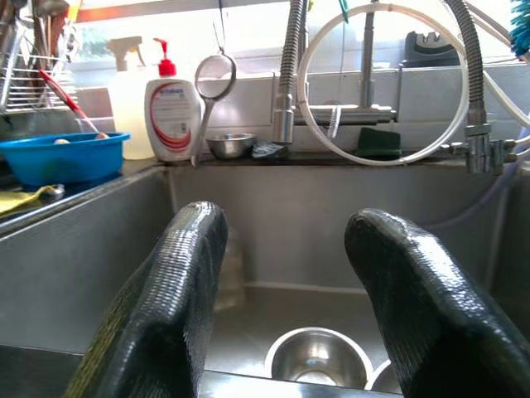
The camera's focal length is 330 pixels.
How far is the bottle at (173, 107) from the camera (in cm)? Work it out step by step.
Physical size ~ 15.8 cm
Opposite edges: (173, 63), (173, 161)
Apparent size = 161 - 63 = 98 px
Distance = focal length * physical size / apparent size = 330 * 15.8 / 98 = 53.2 cm
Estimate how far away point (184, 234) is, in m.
0.073
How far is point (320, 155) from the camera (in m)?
0.519
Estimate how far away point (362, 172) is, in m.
0.499
